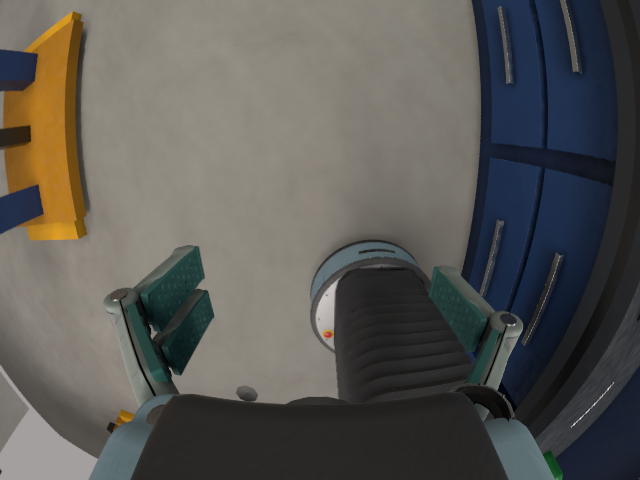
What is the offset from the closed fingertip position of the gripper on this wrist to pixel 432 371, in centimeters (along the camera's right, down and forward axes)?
(22.7, 24.2, 31.4)

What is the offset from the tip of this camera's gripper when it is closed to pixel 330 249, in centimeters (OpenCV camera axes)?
(4.6, 1.8, 98.8)

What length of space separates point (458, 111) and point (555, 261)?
0.720 meters

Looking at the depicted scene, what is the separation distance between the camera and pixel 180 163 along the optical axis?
38.29 inches

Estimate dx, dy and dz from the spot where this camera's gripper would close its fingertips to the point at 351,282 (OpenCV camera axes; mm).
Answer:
(101, 113, 690)

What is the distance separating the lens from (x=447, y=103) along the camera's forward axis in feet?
2.921

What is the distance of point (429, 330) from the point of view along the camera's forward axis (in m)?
0.575

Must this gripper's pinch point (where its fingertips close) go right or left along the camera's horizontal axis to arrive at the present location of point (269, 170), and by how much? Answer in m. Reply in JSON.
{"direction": "left", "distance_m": 0.200}

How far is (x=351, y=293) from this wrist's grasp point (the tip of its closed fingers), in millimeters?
669

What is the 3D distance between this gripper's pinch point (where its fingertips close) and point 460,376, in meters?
0.490

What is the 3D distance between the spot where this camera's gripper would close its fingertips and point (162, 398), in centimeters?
9.7

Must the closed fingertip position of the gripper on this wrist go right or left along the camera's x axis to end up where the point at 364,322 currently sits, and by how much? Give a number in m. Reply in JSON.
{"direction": "right", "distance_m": 0.113}

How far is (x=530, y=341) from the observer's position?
23.76 inches

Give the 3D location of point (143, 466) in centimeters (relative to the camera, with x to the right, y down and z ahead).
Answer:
(-1.4, 1.8, 1.2)

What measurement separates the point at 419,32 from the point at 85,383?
12.755 feet

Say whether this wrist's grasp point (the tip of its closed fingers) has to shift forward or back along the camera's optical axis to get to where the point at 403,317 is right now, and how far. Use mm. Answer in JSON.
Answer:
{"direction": "forward", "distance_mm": 497}

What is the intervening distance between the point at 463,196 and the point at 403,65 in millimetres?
620

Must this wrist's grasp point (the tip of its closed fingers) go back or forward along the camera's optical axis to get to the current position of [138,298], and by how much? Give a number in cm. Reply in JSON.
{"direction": "back", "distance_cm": 5.1}

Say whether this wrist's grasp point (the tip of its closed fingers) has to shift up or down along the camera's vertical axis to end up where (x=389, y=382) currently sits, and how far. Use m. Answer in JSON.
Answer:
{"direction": "down", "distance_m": 0.252}

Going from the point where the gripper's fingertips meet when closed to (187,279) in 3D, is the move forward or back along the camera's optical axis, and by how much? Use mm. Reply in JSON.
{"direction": "back", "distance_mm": 21}
